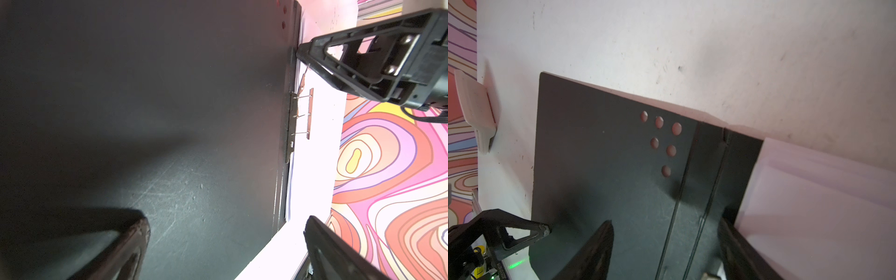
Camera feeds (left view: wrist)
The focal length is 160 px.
(1) Would you say the metal spine clip at [303, 114] is left or right of the gripper?
Solution: Right.
(2) How far away along the pointing direction is the metal spine clip at [303, 114] from the gripper fingertips? [millimeters]
Solution: 196 mm.
